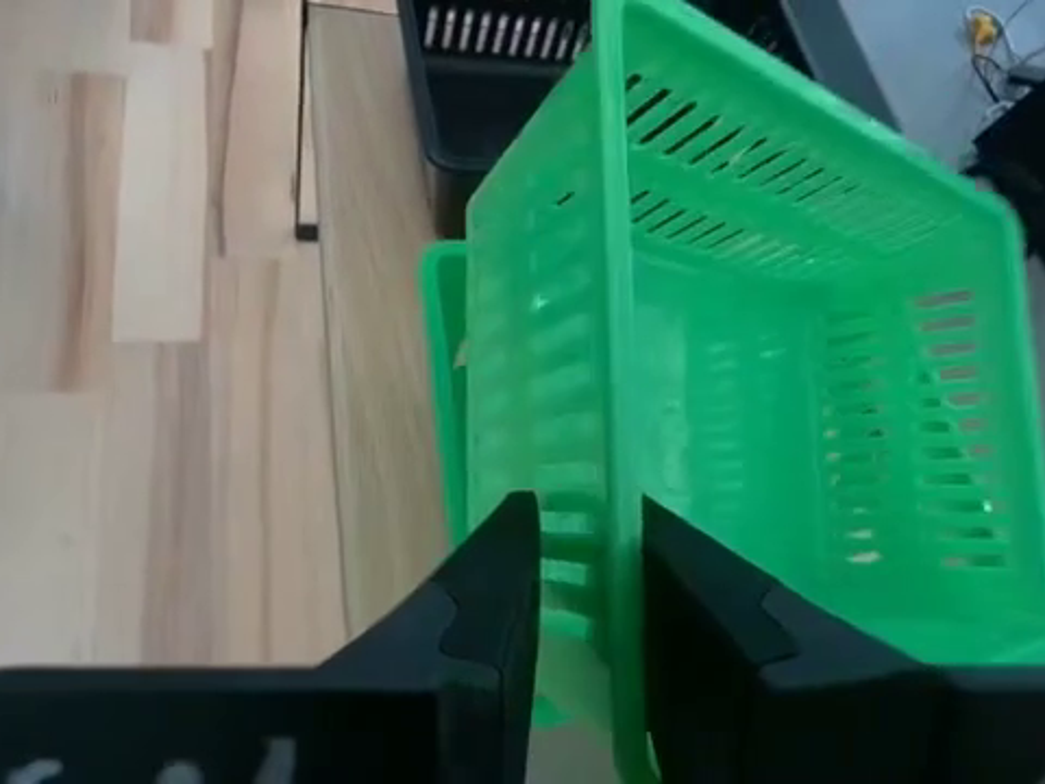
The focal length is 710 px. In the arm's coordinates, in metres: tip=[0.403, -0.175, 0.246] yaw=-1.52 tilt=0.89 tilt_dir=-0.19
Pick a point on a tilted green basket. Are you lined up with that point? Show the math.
Tilted green basket: pixel (784, 371)
Where the gripper would land, going straight down: (585, 518)
Offset right in the picture ~ 0.092 m
Offset up in the picture ~ 0.075 m
Picture right, in the arm's axes = (cos(yaw), sin(yaw)) = (cos(-1.52), sin(-1.52)) = (0.051, -0.999)
Picture up, in the arm's axes = (-sin(yaw), cos(yaw)) = (0.999, 0.051)
Move = offset right * picture right + offset up * picture up = 0.092 * (0.051, -0.999) + 0.075 * (0.999, 0.051) = (0.080, -0.088) m
Goal = tip + move = (0.403, -0.175) + (0.080, -0.088) = (0.483, -0.263) m
Length of the move = sqrt(0.080**2 + (-0.088)**2) = 0.119 m
Lined up (within 0.02 m)? 0.119 >= 0.02, so no
